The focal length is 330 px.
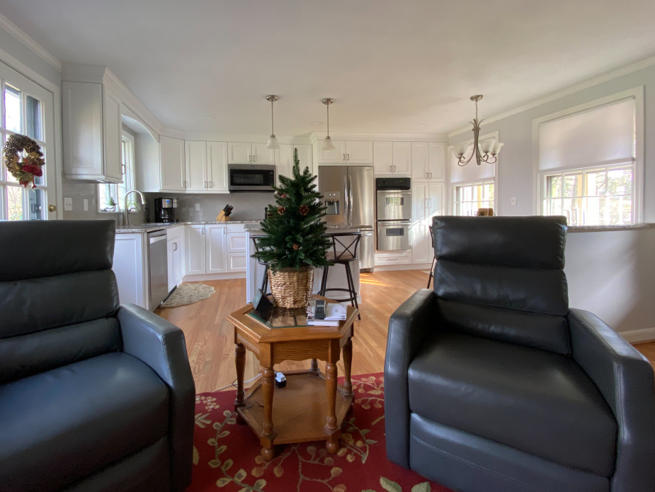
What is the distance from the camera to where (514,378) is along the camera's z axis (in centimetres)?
114

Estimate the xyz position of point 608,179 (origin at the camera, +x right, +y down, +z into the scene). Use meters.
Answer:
(2.79, -0.67, 3.30)

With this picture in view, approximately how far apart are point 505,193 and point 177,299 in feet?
14.7

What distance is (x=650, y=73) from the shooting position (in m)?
2.90

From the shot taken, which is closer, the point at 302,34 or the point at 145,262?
the point at 302,34

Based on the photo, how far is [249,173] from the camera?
5380 mm

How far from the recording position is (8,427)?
883 mm

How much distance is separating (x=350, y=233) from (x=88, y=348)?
2.32 meters

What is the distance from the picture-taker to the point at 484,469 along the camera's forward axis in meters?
1.14

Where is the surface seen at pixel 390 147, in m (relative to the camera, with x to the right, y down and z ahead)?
(1.07, -1.68, 5.60)

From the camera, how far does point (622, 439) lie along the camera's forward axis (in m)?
0.95

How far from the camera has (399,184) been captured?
5599 mm

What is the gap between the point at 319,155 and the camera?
5.38m

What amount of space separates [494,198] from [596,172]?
1.31 meters

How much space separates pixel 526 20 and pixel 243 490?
320 cm

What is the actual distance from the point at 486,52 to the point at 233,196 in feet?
13.9

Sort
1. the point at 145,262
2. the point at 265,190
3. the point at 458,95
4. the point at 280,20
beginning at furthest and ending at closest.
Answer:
the point at 265,190
the point at 458,95
the point at 145,262
the point at 280,20

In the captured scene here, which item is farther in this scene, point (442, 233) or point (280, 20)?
point (280, 20)

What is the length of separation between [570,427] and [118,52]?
11.9 ft

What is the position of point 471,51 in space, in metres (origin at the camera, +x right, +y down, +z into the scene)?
(1.20, -1.62, 2.73)

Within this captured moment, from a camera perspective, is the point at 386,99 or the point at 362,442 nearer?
the point at 362,442

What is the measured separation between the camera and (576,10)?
2203 mm

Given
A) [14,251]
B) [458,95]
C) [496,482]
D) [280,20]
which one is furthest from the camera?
[458,95]
